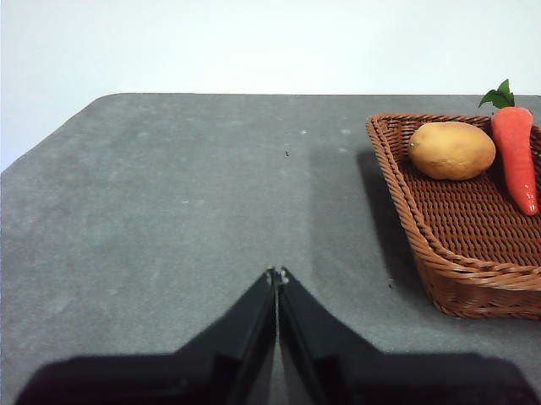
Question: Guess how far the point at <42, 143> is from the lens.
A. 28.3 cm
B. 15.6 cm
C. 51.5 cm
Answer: C

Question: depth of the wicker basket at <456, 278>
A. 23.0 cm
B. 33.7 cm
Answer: A

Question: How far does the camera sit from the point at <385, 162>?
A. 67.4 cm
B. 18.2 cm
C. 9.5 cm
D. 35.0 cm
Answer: D

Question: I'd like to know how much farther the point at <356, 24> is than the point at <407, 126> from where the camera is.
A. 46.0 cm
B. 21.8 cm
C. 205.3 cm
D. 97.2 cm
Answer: B

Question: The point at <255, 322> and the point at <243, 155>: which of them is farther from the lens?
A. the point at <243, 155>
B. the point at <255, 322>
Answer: A

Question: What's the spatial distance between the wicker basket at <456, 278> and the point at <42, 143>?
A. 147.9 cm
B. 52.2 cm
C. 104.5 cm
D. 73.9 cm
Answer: B

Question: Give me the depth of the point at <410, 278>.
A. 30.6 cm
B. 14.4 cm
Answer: A

